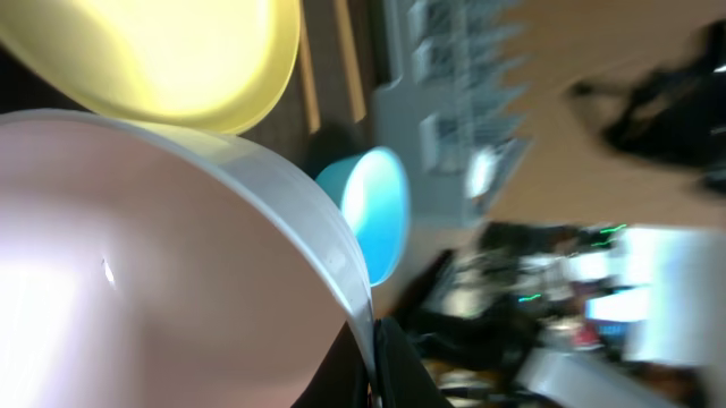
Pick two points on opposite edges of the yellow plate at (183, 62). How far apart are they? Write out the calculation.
Real span: about 14.9 cm
Edge pixels: (28, 66), (293, 66)
Apparent span = 293 - 28 = 265 px
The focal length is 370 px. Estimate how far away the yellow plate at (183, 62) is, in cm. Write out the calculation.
Distance = focal length * real span / apparent span = 370 * 14.9 / 265 = 20.8 cm
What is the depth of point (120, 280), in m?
0.130
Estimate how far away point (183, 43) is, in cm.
21.0
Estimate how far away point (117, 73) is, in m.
0.179
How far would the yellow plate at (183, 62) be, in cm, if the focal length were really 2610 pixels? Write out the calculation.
Distance = focal length * real span / apparent span = 2610 * 14.9 / 265 = 146.8 cm
